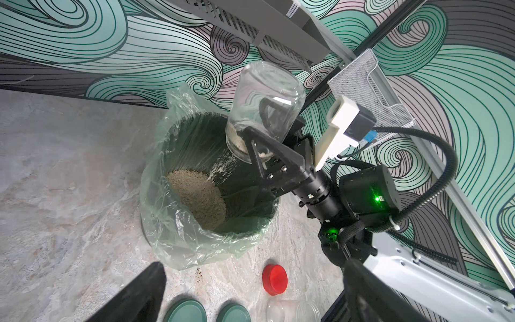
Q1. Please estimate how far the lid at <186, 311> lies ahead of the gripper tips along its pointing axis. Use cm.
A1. 13.6 centimetres

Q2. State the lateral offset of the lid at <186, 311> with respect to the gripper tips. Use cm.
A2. Left by 13.5 centimetres

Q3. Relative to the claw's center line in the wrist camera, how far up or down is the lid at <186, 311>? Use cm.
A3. Down by 32.1 centimetres

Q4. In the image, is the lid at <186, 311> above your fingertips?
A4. No

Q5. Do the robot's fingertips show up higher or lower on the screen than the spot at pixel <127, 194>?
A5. Lower

